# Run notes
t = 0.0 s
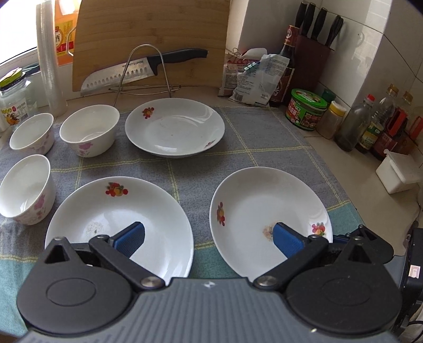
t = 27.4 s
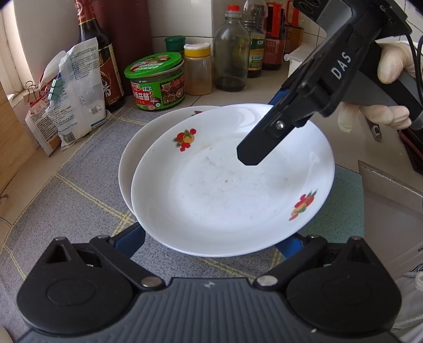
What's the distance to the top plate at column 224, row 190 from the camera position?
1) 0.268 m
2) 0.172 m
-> 2
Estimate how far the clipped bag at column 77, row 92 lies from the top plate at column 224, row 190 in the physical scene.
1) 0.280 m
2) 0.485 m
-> 1
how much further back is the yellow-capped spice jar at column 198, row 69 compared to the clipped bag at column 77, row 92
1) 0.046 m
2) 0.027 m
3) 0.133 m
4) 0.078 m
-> 4
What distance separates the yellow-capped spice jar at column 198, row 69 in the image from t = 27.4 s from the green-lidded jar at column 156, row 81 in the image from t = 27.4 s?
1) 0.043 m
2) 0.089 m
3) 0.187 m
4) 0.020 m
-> 2
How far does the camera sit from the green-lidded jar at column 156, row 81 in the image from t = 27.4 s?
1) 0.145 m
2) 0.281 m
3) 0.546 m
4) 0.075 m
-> 2
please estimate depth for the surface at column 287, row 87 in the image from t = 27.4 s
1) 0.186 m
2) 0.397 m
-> 1
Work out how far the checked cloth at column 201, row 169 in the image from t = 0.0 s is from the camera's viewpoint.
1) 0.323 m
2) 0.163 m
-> 1
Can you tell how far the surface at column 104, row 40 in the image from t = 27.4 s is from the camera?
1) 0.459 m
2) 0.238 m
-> 2
